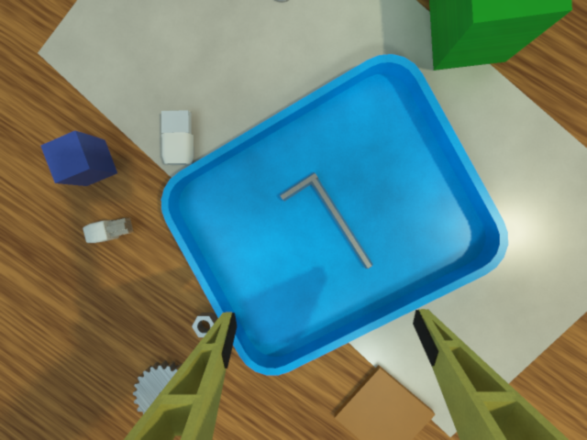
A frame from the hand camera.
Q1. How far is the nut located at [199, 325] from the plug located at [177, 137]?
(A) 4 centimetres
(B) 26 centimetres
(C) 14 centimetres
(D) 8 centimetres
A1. C

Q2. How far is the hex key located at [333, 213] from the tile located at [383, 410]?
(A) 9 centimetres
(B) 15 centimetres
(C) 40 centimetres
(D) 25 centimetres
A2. B

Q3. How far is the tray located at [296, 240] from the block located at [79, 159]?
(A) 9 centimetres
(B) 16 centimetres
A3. B

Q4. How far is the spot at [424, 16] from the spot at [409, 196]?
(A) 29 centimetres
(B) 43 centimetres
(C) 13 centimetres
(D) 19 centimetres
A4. C

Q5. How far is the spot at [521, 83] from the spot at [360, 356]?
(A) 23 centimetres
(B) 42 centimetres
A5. A

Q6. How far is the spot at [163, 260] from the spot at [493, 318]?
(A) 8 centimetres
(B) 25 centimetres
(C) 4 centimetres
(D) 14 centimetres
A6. B

